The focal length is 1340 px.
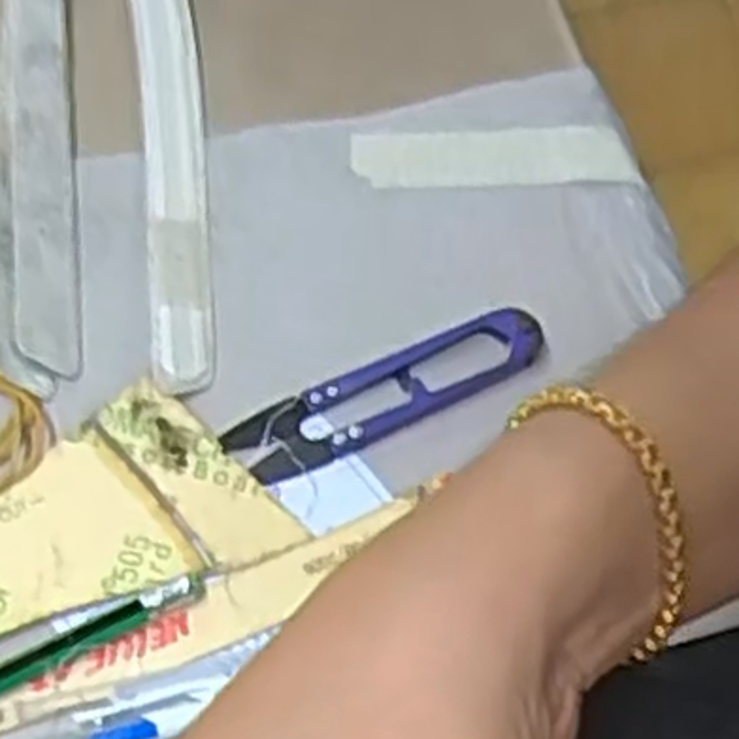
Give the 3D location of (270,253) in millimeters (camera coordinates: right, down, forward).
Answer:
(-30, -34, 402)

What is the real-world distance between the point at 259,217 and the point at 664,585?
0.663ft

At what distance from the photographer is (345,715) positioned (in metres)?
0.20

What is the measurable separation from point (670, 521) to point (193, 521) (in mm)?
157

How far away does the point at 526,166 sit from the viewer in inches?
16.77

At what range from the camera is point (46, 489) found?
35.7cm

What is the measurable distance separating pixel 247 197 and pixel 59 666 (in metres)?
0.16

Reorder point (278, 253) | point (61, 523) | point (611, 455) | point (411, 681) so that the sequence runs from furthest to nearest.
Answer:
point (278, 253) → point (61, 523) → point (611, 455) → point (411, 681)

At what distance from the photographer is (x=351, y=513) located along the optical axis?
36.9cm

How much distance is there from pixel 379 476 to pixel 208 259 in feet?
0.28

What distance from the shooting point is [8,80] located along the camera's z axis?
417mm

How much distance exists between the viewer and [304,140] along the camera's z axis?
0.42 m

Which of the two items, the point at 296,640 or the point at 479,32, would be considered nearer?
the point at 296,640

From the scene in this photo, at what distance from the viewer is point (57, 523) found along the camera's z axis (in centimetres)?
35.4

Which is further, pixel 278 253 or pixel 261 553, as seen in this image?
pixel 278 253

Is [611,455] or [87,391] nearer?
[611,455]

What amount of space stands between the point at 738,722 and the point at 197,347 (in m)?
0.18

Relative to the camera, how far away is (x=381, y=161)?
0.42m

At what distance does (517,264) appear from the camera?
407 mm

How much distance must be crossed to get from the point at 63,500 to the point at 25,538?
15 mm

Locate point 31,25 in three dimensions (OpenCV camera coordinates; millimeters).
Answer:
(-106, -108, 422)

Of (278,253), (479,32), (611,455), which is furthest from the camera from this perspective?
(479,32)

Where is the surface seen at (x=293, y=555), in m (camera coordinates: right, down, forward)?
(-0.021, 0.051, 0.361)
